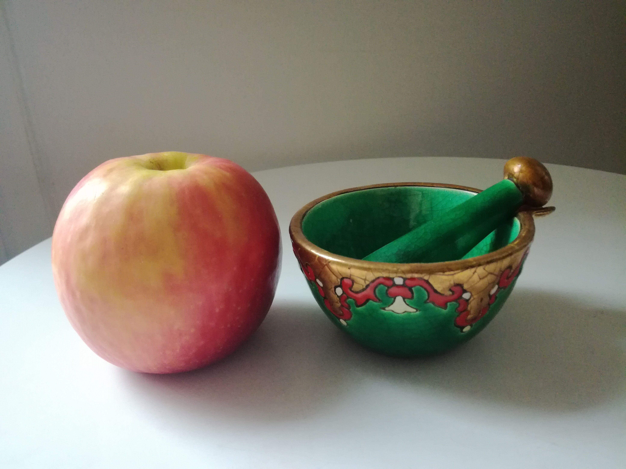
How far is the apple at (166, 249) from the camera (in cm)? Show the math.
Edges: (52, 262), (280, 262)
Actual span ≈ 8.4 cm
Apparent span = 280 − 52 = 228 px
Focal length ≈ 490 px
Depth = focal length × actual span / apparent span = 490 × 8.4 / 228 = 18.1 cm
